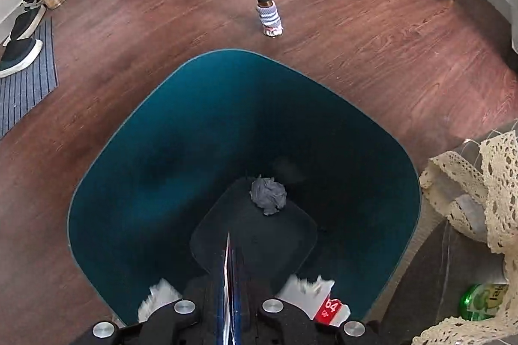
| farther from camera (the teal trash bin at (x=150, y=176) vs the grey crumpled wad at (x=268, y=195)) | grey crumpled wad |
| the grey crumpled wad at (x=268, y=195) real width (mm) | 65 |
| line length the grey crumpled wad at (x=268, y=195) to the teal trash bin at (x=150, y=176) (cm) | 20.9 |
